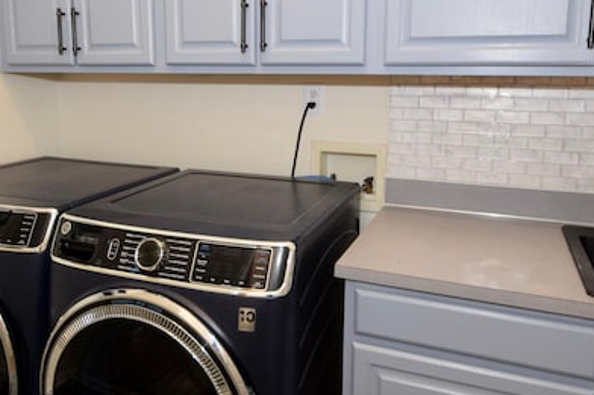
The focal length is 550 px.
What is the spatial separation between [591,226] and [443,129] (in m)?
0.54

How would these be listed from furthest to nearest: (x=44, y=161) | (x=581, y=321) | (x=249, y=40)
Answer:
(x=44, y=161) → (x=249, y=40) → (x=581, y=321)

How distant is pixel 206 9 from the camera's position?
5.64 ft

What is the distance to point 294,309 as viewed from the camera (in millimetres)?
1285

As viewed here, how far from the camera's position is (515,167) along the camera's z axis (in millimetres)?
1744

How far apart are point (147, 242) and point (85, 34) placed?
3.06ft

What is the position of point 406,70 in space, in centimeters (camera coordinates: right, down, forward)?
(31, -36, 155)

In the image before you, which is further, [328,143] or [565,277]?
[328,143]

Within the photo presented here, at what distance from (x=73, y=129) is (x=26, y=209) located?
3.15ft

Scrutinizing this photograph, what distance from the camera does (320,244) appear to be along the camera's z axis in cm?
145

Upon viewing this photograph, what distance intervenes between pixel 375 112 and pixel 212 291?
923 mm

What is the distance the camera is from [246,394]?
1.29 meters

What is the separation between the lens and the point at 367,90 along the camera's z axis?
6.23ft

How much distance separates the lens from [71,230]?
148 cm

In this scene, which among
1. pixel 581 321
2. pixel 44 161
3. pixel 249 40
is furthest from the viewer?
pixel 44 161

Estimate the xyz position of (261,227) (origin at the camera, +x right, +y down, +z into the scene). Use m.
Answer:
(-0.09, 0.08, 1.38)

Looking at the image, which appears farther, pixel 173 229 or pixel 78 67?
pixel 78 67

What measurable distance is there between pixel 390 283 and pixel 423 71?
61 cm

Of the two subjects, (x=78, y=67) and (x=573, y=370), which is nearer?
(x=573, y=370)

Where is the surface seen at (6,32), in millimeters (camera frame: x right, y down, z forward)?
(-1092, -622, 2067)

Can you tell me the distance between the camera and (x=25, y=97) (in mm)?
2272

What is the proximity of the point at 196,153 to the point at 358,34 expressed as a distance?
914mm

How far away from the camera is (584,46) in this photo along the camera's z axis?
136cm
